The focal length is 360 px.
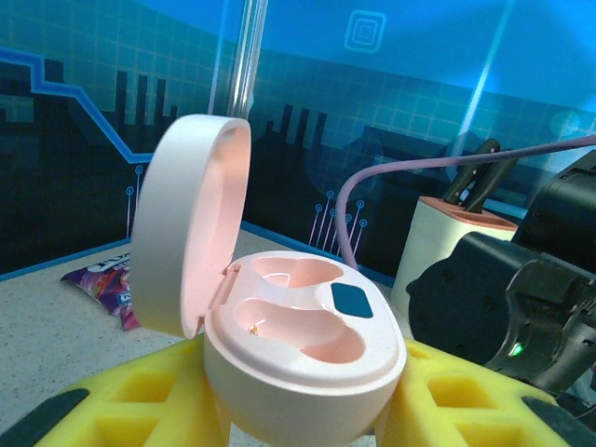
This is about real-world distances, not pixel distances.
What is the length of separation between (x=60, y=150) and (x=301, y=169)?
0.480 metres

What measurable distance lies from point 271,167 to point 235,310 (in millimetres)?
832

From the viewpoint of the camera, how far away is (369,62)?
744 mm

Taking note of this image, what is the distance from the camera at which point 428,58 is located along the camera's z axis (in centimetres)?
69.7

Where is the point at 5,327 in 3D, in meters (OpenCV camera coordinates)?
(-0.334, 0.119, 0.410)

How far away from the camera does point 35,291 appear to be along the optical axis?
48.1 centimetres

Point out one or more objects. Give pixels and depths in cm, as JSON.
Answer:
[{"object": "pink charging case", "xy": [307, 345], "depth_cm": 7.3}]

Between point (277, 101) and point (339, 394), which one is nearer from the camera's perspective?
point (339, 394)

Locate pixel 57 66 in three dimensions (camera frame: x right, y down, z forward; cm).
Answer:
(-33.7, -21.9, 50.2)

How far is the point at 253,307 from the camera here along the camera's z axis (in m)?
0.075

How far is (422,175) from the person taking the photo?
0.736 m

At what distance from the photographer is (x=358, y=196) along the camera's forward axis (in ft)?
2.633

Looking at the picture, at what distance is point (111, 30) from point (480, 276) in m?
0.626

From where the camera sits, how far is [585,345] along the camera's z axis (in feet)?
0.661

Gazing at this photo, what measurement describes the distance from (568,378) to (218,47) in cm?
80.4

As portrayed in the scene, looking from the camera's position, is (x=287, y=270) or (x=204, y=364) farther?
(x=287, y=270)

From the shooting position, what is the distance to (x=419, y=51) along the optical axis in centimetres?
70.2

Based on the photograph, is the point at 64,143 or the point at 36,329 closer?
the point at 36,329
